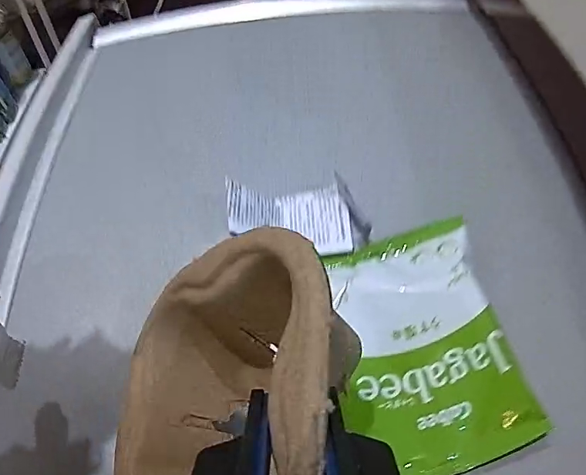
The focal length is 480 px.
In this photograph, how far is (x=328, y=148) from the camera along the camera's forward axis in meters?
0.293

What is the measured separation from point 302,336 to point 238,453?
0.096 ft

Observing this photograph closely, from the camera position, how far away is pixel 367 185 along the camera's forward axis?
27.3cm

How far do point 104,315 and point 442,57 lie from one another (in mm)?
304

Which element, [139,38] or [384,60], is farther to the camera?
[139,38]

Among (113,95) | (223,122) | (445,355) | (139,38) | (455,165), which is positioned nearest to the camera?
(445,355)

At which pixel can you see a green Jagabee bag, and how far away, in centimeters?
[430, 345], 19.7 centimeters

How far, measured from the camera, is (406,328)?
20.1cm

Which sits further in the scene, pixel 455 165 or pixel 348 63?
pixel 348 63

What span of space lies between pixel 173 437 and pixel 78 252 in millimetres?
165

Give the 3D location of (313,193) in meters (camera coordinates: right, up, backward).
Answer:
(0.012, 0.025, -0.270)

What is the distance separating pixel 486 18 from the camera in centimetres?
36.6

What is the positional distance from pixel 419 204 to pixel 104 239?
7.26 inches

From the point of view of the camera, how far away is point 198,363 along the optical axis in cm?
14.9

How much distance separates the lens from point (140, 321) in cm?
23.4

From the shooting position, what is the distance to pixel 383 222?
0.257m

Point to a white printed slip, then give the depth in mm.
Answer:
(291,214), 259 mm

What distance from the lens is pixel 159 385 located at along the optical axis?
0.144m

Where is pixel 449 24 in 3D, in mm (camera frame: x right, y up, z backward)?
(136, 192, -374)
